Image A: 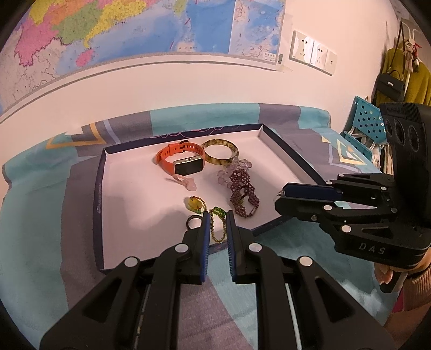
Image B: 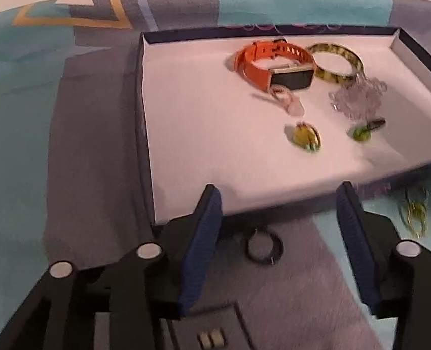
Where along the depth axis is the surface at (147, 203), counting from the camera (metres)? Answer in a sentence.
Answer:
The image puts the surface at (147, 203) at a depth of 0.159 m.
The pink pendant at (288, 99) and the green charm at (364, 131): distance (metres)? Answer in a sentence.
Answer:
The vector from the pink pendant at (288, 99) to the green charm at (364, 131) has a length of 0.067 m.
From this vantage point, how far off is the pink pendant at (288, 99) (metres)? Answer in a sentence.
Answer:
Along the camera's viewing axis, the pink pendant at (288, 99) is 0.240 m out.
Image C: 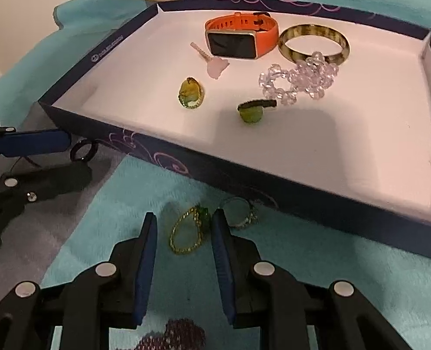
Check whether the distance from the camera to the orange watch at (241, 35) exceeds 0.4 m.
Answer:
no
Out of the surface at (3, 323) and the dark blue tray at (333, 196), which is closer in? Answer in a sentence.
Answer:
Of the surface at (3, 323) and the dark blue tray at (333, 196), the camera is closer to the surface at (3, 323).
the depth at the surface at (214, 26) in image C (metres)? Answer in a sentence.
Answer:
In camera coordinates, the surface at (214, 26) in image C has a depth of 0.224 m.
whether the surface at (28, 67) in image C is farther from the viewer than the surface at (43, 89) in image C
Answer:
yes
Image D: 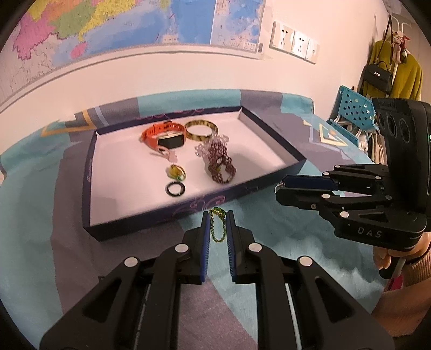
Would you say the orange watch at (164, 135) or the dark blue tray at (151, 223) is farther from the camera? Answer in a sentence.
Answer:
Measured from the camera, the farther of the orange watch at (164, 135) and the dark blue tray at (151, 223) is the orange watch.
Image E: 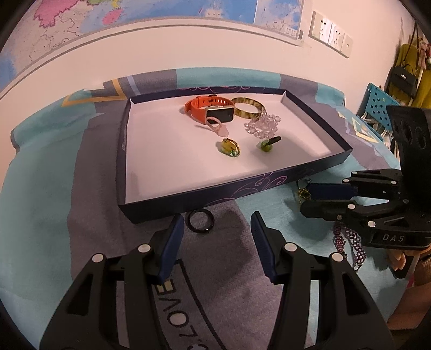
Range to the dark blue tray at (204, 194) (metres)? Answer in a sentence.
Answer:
In camera coordinates, the dark blue tray at (204, 194) has a depth of 0.125 m.
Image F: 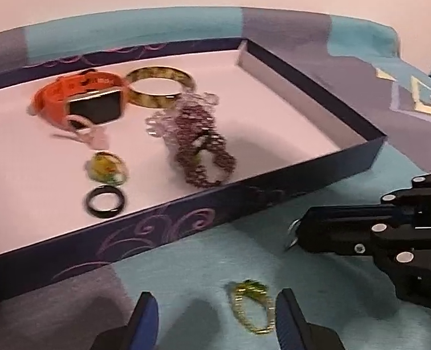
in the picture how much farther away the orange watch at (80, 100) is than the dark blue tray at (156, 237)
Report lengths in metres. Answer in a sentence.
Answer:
From the viewpoint, the orange watch at (80, 100) is farther than the dark blue tray at (156, 237) by approximately 0.059 m.
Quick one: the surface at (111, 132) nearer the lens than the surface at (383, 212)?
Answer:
no
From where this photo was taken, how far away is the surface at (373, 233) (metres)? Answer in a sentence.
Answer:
Seen from the camera, the surface at (373, 233) lies at a depth of 0.141 m.
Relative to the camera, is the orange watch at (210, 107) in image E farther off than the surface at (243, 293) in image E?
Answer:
yes
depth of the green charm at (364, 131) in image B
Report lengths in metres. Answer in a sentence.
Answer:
The green charm at (364, 131) in image B appears at a camera distance of 0.220 m.
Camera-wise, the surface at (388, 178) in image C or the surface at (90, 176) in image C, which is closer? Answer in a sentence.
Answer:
Of the surface at (90, 176) in image C and the surface at (388, 178) in image C, the one nearer the lens is the surface at (388, 178) in image C.
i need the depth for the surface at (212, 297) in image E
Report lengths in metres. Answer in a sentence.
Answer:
Measured from the camera, the surface at (212, 297) in image E is 0.095 m away.
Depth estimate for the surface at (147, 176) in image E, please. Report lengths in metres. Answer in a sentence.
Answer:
The scene depth at the surface at (147, 176) in image E is 0.155 m.
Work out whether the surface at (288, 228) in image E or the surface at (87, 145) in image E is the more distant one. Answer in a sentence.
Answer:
Of the surface at (288, 228) in image E and the surface at (87, 145) in image E, the one with the larger depth is the surface at (87, 145) in image E.
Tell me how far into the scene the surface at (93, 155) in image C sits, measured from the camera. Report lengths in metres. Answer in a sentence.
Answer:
The scene depth at the surface at (93, 155) in image C is 0.178 m.
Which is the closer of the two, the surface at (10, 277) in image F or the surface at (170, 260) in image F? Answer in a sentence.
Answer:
In the comparison between the surface at (10, 277) in image F and the surface at (170, 260) in image F, the closer to the camera is the surface at (10, 277) in image F.
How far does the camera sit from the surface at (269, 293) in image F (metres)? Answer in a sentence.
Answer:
The surface at (269, 293) in image F has a depth from the camera of 0.160 m.
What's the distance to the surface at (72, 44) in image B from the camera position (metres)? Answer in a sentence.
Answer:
The surface at (72, 44) in image B sits 0.308 m from the camera.
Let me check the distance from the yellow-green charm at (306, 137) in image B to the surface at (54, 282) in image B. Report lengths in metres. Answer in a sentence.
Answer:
The actual distance between the yellow-green charm at (306, 137) in image B and the surface at (54, 282) in image B is close to 0.188 m.
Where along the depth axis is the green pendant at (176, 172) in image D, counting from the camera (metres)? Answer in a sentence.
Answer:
The camera is separated from the green pendant at (176, 172) in image D by 0.203 m.
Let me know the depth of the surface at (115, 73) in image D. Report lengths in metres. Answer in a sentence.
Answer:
The camera is separated from the surface at (115, 73) in image D by 0.235 m.
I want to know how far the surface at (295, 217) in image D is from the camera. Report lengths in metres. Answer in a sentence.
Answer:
Along the camera's viewing axis, the surface at (295, 217) in image D is 0.189 m out.
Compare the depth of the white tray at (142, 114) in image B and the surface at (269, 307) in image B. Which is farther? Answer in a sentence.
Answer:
Measured from the camera, the farther of the white tray at (142, 114) in image B and the surface at (269, 307) in image B is the white tray at (142, 114) in image B.
